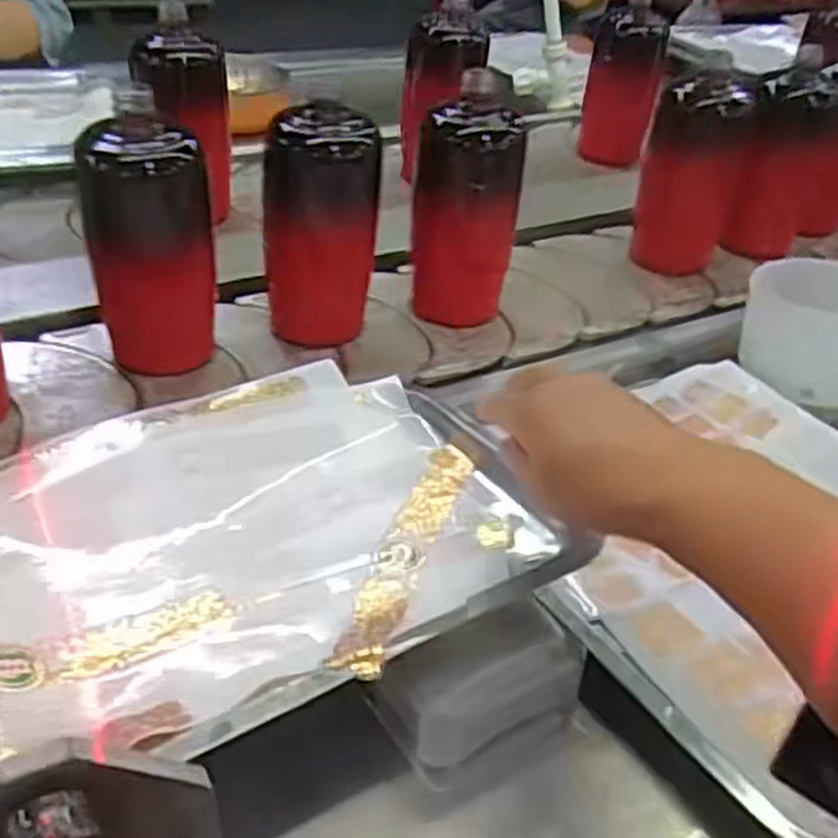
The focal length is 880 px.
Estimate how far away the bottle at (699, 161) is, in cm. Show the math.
Edge pixels: (716, 72), (664, 276)
True size ≈ 20.0 cm
Size in the image = sqrt((716 - 664)^2 + (276 - 72)^2) = 211 px
Distance from the camera = focal length * true size / size in the image = 880 * 20.0 / 211 = 83.4 cm
